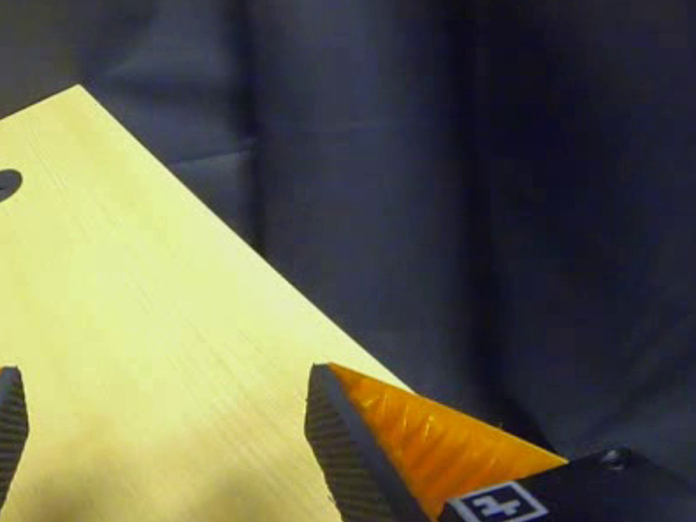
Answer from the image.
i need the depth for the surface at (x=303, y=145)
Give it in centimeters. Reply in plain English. Looking through the camera, the surface at (x=303, y=145) is about 61.1 cm away.
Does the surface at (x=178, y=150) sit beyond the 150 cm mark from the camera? no
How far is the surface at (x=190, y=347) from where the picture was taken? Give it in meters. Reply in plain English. In camera coordinates, the surface at (x=190, y=347) has a depth of 0.323 m.
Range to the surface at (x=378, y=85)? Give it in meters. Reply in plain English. The camera sees the surface at (x=378, y=85) at a depth of 0.532 m.
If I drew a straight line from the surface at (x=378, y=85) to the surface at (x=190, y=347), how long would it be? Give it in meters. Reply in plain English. The direct distance between the surface at (x=378, y=85) and the surface at (x=190, y=347) works out to 0.347 m.
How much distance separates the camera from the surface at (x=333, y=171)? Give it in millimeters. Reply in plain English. The surface at (x=333, y=171) appears at a camera distance of 625 mm.
